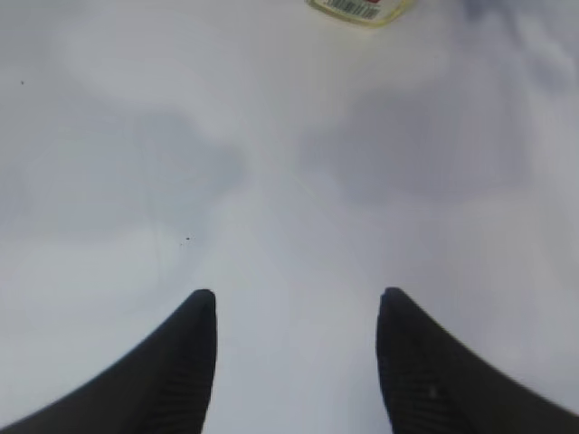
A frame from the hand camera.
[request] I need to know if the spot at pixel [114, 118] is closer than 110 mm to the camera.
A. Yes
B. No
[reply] B
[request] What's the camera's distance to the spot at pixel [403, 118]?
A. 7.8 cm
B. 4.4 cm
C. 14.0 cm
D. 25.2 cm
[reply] D
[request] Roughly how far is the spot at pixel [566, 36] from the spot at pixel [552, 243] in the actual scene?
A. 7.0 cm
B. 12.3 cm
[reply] B
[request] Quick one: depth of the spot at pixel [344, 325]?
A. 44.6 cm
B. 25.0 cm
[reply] B
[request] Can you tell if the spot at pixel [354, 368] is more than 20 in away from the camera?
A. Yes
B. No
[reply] B
